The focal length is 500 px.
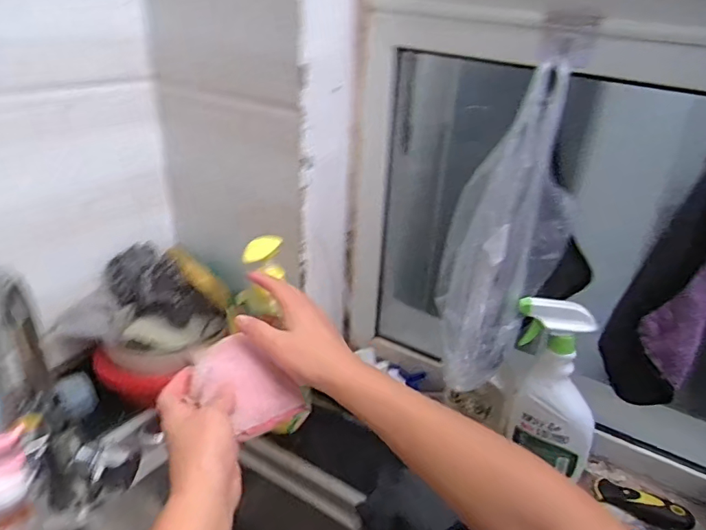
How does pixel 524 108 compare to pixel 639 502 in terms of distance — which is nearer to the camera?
pixel 524 108

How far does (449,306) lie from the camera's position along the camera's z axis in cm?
56.6

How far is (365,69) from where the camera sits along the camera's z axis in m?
0.630

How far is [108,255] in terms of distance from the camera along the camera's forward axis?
0.708m

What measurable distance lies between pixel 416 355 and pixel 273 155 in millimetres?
373

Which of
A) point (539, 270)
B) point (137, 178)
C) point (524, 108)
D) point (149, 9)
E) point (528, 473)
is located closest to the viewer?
point (528, 473)

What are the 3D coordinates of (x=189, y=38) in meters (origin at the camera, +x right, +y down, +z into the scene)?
(-0.196, -0.274, 0.628)

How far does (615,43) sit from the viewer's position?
2.326 feet

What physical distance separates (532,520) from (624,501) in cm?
34.8

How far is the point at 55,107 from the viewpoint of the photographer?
2.021 feet

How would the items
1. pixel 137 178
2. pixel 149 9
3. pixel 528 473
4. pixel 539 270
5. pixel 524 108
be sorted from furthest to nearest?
pixel 137 178
pixel 149 9
pixel 539 270
pixel 524 108
pixel 528 473

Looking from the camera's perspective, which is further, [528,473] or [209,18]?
[209,18]

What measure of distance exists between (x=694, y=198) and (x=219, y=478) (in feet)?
1.533

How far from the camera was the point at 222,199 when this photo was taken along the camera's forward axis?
27.70 inches

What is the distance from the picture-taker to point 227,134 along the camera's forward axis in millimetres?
662

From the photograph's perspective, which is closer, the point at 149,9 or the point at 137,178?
the point at 149,9

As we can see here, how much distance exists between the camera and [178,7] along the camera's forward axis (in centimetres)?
61.5

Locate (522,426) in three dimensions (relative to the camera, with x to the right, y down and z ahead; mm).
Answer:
(213, 201, 607)

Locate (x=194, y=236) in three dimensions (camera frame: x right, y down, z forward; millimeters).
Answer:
(-226, -41, 750)

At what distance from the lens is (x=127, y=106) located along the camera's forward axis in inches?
26.38

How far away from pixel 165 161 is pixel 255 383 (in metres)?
0.412

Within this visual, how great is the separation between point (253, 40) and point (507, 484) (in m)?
0.527

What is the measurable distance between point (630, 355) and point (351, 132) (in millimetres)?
442
